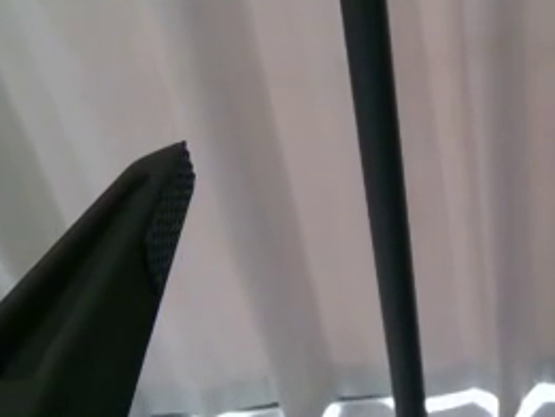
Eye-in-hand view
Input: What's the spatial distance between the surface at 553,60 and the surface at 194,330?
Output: The direct distance between the surface at 553,60 and the surface at 194,330 works out to 790 mm.
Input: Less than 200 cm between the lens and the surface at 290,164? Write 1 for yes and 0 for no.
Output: 1
